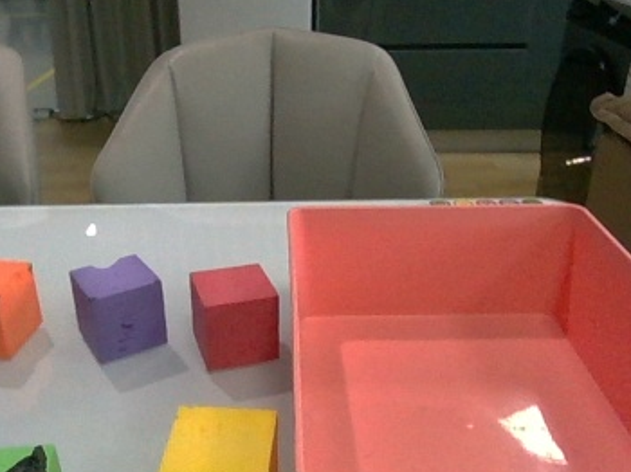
**Taking the point at (601, 429) as the reference, how far behind it is the point at (206, 101) in depth?
[a] 163.6 cm
[b] 54.6 cm
[c] 94.5 cm
[d] 283.2 cm**
b

**what is distance between the point at (206, 101) and the point at (217, 150)
[a] 7.1 cm
[b] 4.9 cm**
a

**i need the depth for the point at (318, 191)
[a] 107.8 cm
[b] 189.9 cm**
a

**What distance is the point at (217, 150) from the camera at?
[a] 28.0 cm
[b] 14.3 cm
[c] 54.6 cm
[d] 106.6 cm**
d

**The point at (339, 238) to the point at (4, 451), how far?
[a] 8.4 cm
[b] 63.8 cm
[c] 32.4 cm
[d] 16.5 cm**
c

**From the camera, how far is the point at (4, 451)?
[a] 17.3 cm
[b] 7.9 cm
[c] 37.6 cm**
c

